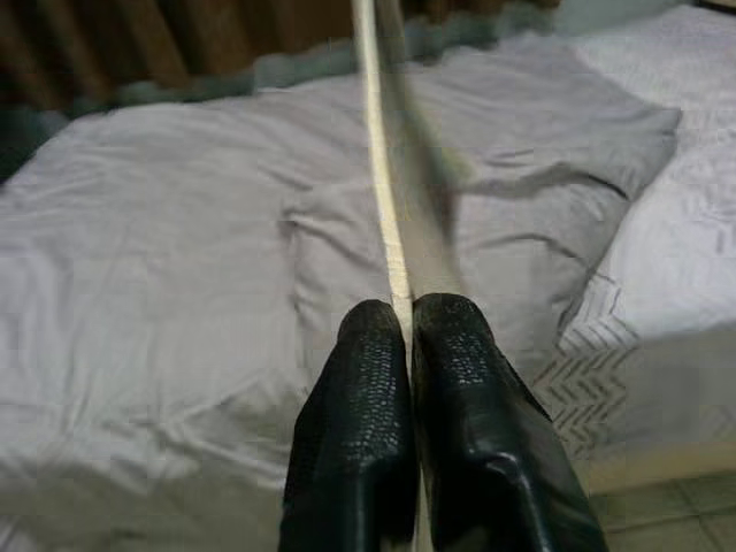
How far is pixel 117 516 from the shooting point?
48.1 cm

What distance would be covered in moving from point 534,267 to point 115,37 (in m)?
1.106

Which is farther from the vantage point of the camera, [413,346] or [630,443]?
[630,443]

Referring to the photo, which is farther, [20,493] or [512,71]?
[512,71]

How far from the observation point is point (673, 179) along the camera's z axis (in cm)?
63.2

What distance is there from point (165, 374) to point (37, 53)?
981mm

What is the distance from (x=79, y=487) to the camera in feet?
1.502

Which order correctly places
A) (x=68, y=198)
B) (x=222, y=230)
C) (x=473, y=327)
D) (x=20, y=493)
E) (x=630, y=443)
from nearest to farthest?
(x=473, y=327) < (x=20, y=493) < (x=630, y=443) < (x=222, y=230) < (x=68, y=198)

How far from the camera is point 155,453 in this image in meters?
0.454

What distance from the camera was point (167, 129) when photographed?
3.473 ft

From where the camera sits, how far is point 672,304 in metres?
0.484

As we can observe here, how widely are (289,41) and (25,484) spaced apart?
1.020 meters

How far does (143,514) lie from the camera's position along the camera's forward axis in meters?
0.480

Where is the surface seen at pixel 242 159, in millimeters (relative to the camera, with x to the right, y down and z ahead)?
(-246, -220, 888)

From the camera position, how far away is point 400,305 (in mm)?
91

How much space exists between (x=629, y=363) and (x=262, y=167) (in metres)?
0.660

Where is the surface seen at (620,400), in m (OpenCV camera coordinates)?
(0.276, 0.139, 0.519)

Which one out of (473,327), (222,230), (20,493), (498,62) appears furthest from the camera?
(498,62)

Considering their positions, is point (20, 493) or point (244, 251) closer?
point (20, 493)

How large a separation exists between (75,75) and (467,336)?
4.237 feet

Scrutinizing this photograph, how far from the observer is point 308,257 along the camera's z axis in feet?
1.810

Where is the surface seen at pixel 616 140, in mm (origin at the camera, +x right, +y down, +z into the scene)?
(357, -196, 679)

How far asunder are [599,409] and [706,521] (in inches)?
17.50
